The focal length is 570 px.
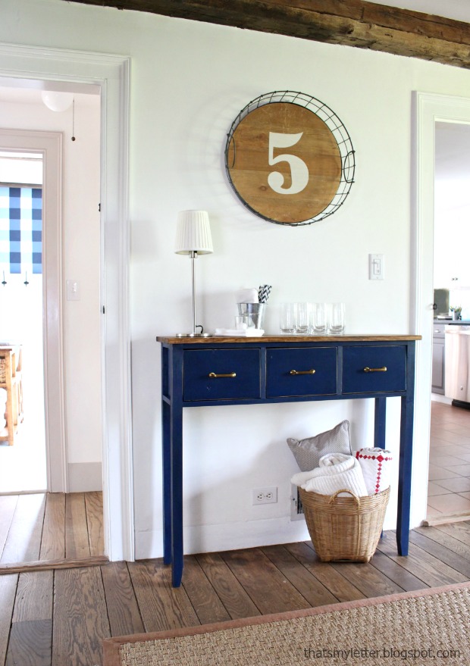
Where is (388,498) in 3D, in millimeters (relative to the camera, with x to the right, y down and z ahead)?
(614, 664, 2281)

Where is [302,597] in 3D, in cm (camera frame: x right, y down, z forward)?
(23, 91, 195)

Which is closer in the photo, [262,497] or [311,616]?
[311,616]

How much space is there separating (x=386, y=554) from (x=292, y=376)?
87 cm

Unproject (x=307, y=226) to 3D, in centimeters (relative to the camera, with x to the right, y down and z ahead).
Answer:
(32, -47, 248)

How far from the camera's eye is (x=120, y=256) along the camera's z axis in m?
2.25

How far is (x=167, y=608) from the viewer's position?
1.90 meters

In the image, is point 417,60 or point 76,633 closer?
point 76,633

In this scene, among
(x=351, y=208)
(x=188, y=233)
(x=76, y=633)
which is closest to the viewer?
(x=76, y=633)

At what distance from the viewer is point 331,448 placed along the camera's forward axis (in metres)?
2.35

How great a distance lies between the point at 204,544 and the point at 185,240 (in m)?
1.24

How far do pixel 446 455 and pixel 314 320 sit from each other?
2.23m

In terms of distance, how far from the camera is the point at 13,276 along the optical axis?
555 centimetres

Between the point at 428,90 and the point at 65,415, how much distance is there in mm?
2496

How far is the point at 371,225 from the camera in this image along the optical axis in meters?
2.57

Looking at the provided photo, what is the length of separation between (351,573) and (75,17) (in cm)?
236

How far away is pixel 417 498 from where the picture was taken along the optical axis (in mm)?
2650

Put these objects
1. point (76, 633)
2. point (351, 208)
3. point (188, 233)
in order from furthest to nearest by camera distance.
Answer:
point (351, 208), point (188, 233), point (76, 633)

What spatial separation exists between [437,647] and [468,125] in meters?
2.24

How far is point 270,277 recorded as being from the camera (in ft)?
8.02

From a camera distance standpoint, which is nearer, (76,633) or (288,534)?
(76,633)

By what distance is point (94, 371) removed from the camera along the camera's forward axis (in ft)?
10.6

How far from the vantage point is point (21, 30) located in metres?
2.14
